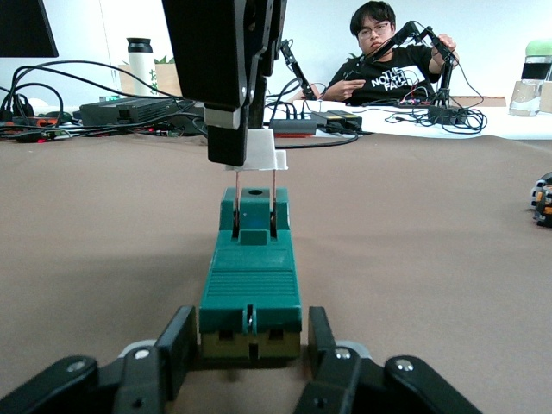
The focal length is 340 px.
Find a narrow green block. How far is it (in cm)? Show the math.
Location: (251, 285)
Edges: (207, 275), (297, 275)
Apparent size = 297 - 207 = 90 px
Actual size ≈ 4.3 cm
Depth = focal length × actual size / apparent size = 340 × 4.3 / 90 = 16.2 cm
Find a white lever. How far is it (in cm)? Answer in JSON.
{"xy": [256, 151], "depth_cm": 21.7}
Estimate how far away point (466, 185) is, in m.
0.381
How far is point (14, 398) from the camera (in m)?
0.091
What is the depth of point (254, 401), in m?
0.132
